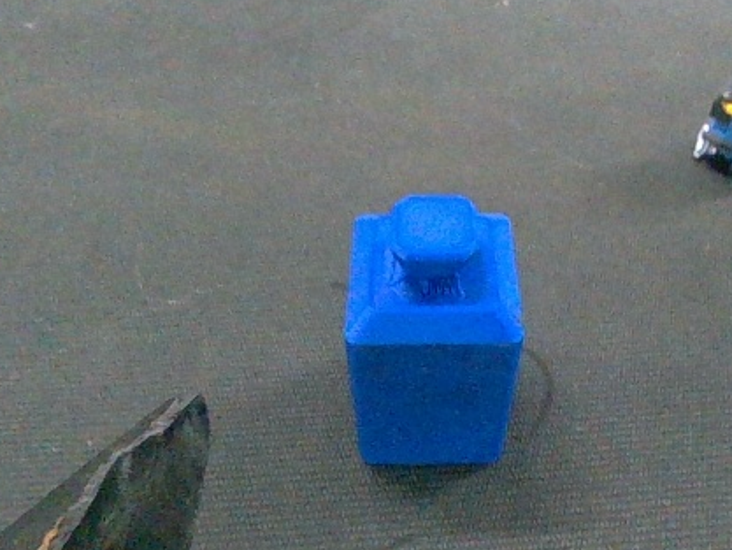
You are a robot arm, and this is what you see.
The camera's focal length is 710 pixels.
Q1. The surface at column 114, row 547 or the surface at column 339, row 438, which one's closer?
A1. the surface at column 114, row 547

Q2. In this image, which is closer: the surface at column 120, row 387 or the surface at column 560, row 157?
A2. the surface at column 120, row 387

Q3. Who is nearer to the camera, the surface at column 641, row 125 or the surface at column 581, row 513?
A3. the surface at column 581, row 513

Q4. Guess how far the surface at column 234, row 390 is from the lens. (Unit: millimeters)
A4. about 249 mm

